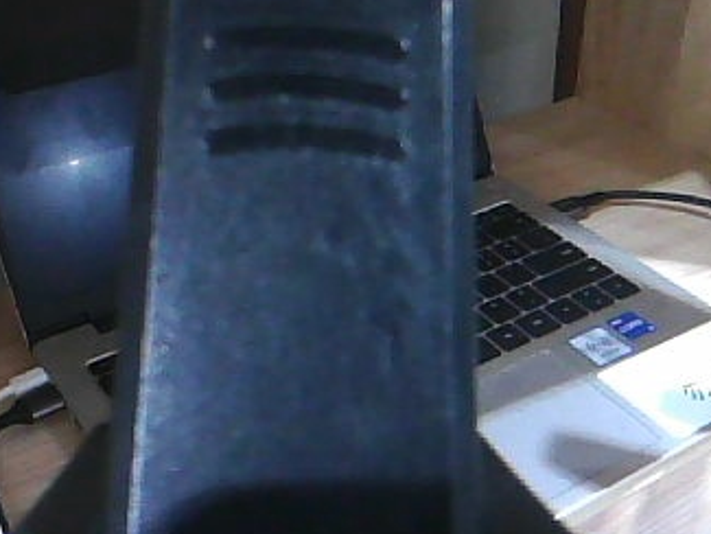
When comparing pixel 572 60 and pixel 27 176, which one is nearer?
pixel 27 176

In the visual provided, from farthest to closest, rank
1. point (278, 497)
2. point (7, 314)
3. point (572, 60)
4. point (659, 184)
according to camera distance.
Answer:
point (572, 60), point (659, 184), point (7, 314), point (278, 497)

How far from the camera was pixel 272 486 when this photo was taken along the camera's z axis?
87 mm

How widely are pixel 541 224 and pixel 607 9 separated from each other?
0.217 meters

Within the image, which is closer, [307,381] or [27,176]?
[307,381]

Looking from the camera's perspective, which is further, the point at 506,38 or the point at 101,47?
the point at 506,38

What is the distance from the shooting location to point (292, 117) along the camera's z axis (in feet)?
0.304

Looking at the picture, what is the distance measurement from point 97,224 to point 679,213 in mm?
358

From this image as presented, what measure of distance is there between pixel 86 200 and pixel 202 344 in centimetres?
48.9

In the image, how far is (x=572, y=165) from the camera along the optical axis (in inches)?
29.04

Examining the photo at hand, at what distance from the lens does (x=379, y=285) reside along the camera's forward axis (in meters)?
0.092

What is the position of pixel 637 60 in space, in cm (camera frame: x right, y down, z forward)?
(19.8, -14.6, 77.0)

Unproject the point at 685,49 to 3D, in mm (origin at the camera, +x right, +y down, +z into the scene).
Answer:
(219, -146, 732)

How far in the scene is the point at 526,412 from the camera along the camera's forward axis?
51.5 cm

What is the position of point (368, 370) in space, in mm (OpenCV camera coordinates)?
(1, 9, 90)

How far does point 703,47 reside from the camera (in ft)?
2.359

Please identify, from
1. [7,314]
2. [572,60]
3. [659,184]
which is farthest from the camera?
[572,60]

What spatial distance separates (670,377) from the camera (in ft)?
1.760

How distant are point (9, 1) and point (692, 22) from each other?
43.8 cm

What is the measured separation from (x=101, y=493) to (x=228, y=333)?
1.7 cm

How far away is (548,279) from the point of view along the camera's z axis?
1.978ft

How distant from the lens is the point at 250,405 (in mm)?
88

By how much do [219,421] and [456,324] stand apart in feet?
0.071
